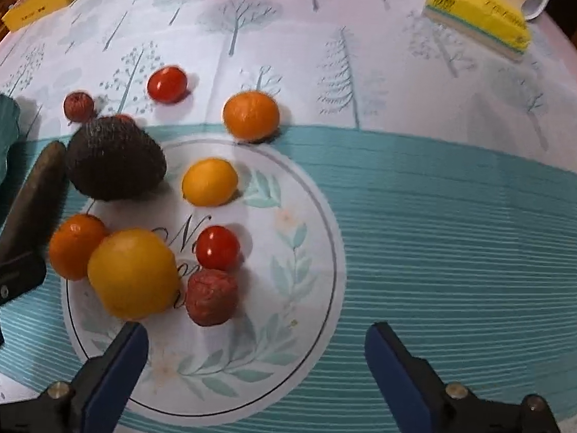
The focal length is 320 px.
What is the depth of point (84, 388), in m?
0.07
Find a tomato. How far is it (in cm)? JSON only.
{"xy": [166, 86], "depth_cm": 22.4}
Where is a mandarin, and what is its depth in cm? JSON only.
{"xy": [249, 115], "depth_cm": 19.4}
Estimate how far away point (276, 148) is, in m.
0.22
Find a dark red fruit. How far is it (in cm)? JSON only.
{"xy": [210, 287], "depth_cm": 16.2}
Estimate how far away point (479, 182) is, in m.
0.19
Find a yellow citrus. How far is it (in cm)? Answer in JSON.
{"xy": [133, 270], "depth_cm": 15.3}
